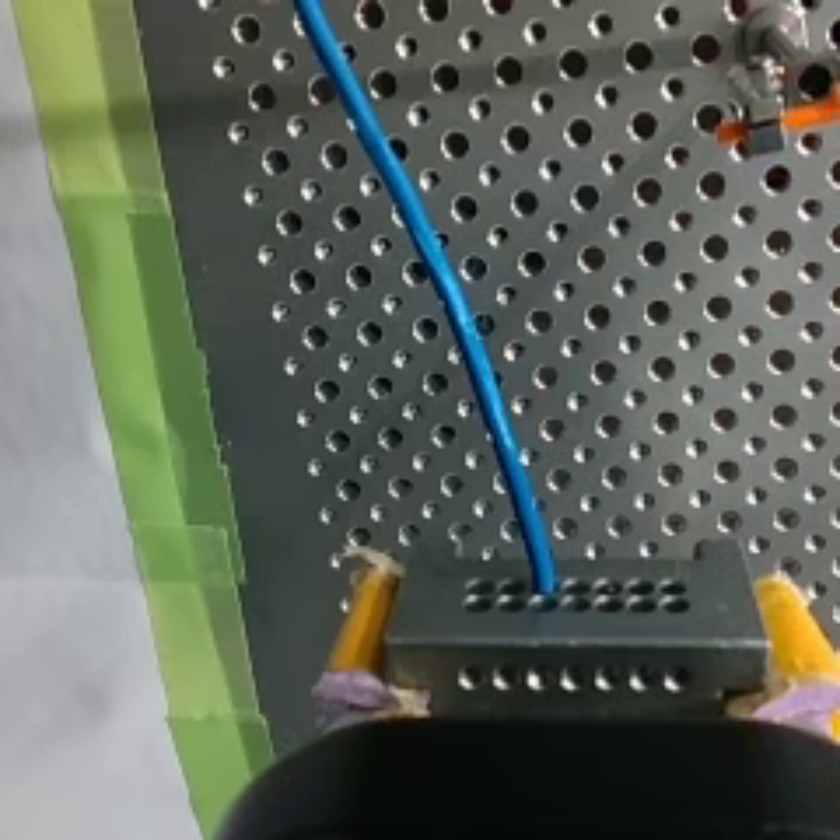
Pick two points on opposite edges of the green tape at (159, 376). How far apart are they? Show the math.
Physical span ≈ 4.0 cm
Edge pixels: (106, 417), (206, 396)
Span in the image = √((206 - 106)² + (417 - 396)²) = 102 px
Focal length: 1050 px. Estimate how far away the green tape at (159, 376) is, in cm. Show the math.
Distance from the camera = focal length × physical span / span in the image = 1050 × 4.0 / 102 = 41.2 cm
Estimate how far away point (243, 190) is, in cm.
35.1
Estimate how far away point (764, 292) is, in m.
0.345
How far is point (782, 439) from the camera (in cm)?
36.6
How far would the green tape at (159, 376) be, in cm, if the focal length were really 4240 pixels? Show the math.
Distance from the camera = focal length × physical span / span in the image = 4240 × 4.0 / 102 = 166.3 cm
